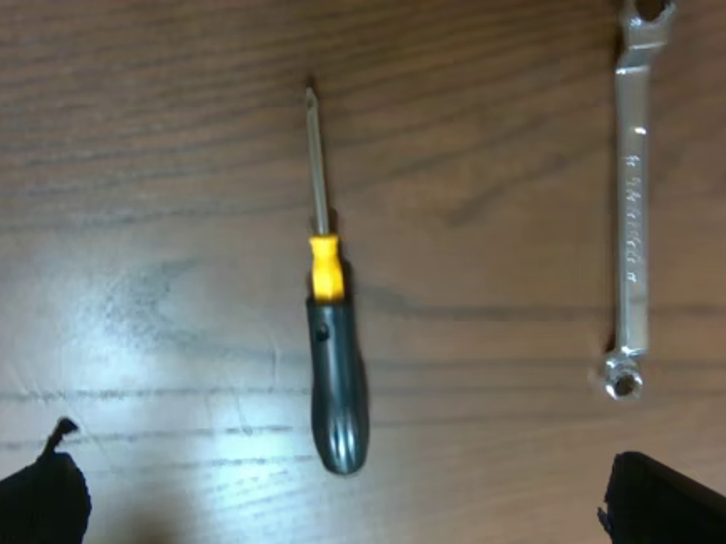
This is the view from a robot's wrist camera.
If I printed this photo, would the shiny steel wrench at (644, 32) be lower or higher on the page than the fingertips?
higher
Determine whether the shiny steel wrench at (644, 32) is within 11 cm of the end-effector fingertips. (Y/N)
N
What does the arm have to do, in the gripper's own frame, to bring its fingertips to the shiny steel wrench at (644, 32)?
right 10.2 cm / up 7.8 cm / forward 13.2 cm
